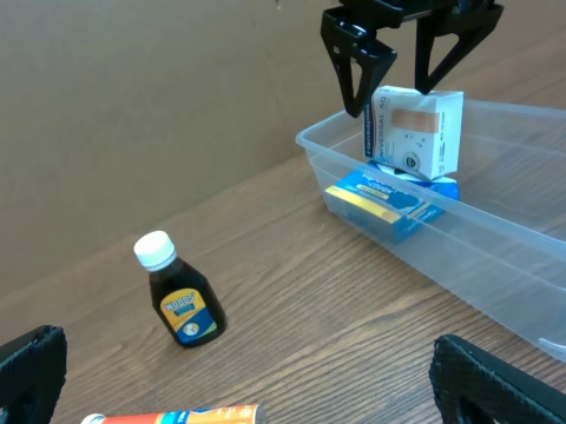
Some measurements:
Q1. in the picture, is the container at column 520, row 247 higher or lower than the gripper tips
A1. higher

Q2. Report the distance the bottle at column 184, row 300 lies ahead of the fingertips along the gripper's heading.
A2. 18.7 cm

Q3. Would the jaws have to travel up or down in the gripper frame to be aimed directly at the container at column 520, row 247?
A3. down

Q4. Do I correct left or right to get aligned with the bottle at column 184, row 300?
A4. left

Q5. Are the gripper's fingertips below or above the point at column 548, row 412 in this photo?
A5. above

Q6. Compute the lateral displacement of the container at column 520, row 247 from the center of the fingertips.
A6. right: 14.9 cm

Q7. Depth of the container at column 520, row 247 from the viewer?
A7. 20.6 cm

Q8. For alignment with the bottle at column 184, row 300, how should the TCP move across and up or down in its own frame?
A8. left: 5.4 cm / down: 13.7 cm

